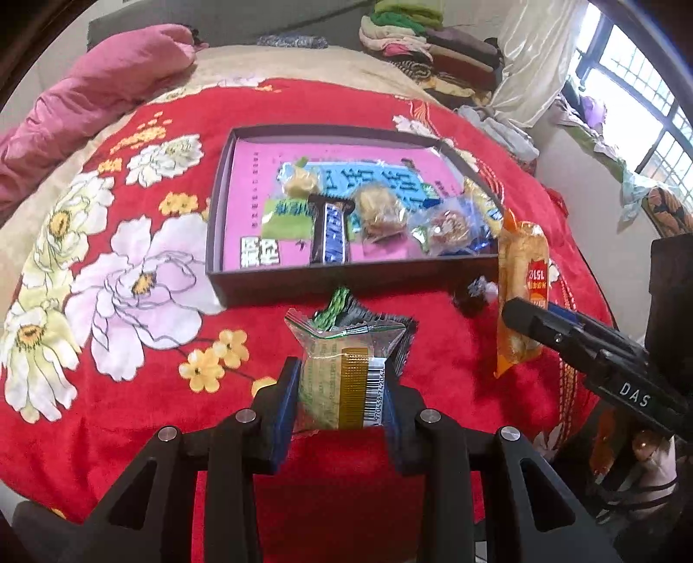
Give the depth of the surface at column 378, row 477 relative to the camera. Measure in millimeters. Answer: 138 millimeters
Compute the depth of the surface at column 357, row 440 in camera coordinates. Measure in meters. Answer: 0.149 meters
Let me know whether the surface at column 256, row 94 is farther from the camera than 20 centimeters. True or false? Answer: true
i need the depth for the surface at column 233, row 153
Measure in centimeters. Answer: 26.3 centimeters
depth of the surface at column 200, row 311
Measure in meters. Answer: 0.167 meters
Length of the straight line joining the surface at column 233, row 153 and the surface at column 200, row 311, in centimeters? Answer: 20.5 centimeters
